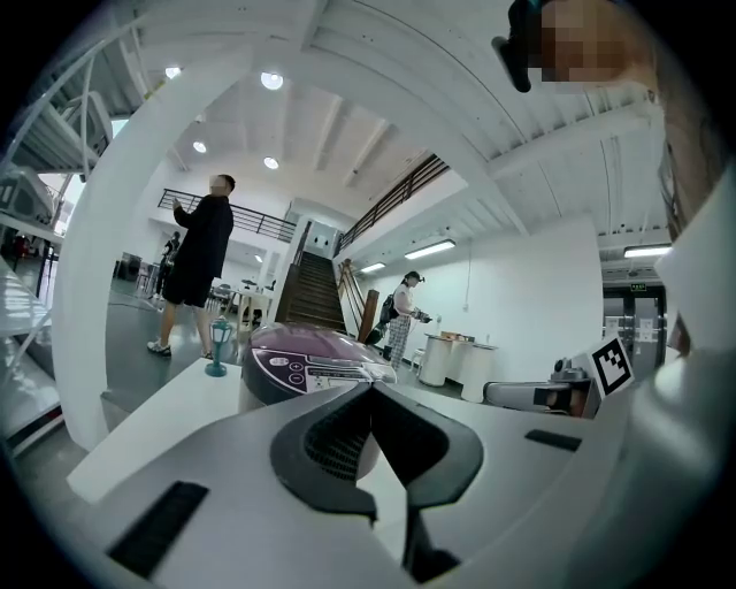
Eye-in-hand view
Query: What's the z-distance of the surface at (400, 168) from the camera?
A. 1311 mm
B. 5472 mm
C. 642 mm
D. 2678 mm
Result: B. 5472 mm
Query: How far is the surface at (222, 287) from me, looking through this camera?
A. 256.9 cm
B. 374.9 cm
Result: B. 374.9 cm
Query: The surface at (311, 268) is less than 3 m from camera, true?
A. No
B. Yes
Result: A. No
